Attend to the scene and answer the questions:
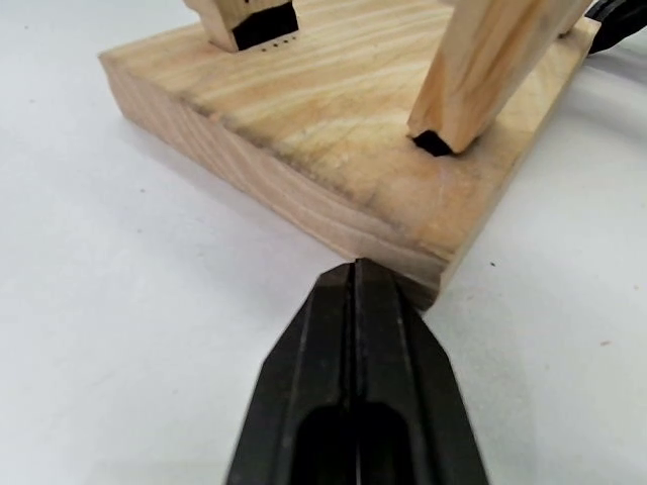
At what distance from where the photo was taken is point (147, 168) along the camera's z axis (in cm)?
12.6

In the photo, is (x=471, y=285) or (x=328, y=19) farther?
(x=328, y=19)

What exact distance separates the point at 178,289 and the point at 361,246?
59mm

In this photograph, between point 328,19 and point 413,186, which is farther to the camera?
point 328,19

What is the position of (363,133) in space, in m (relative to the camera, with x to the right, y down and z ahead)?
(0.007, -0.039, 0.096)

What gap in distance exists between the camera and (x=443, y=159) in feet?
0.30

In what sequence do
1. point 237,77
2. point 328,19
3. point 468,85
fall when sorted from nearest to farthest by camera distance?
point 468,85 < point 237,77 < point 328,19

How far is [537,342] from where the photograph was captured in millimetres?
92

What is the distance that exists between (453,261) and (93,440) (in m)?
0.10

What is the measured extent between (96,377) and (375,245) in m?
0.08

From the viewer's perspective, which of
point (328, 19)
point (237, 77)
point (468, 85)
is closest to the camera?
point (468, 85)

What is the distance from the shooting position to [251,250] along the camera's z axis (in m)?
0.11

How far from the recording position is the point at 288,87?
110 mm

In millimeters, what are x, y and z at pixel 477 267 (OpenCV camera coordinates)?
(46, 3, 105)

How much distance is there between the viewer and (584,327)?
0.10 m

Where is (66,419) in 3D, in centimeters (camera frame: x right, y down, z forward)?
(-6.7, 3.9, 7.4)

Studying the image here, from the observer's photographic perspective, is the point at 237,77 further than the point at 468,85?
Yes

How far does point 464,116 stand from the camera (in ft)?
0.27

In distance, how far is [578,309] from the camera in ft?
0.33

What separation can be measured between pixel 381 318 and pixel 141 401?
0.214ft

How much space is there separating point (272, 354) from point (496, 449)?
60 millimetres

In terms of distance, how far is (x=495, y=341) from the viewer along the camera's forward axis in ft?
0.30
